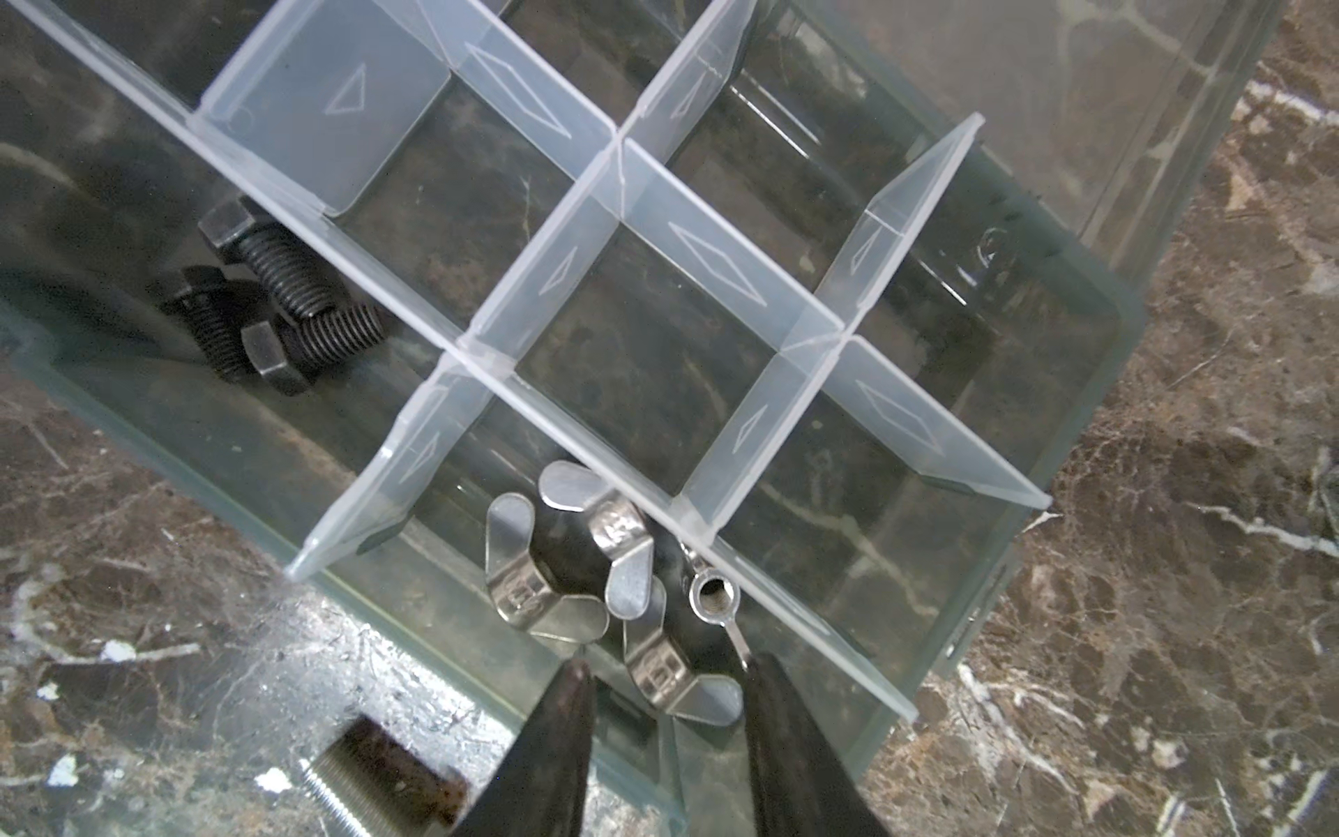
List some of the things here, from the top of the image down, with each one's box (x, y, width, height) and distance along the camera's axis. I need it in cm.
clear plastic organizer box: [96, 0, 954, 717]; 12.2 cm
black hex bolt: [198, 195, 140, 126]; 13.4 cm
black hex bolt: [160, 266, 93, 116]; 14.2 cm
black hex bolt: [241, 306, 143, 89]; 13.8 cm

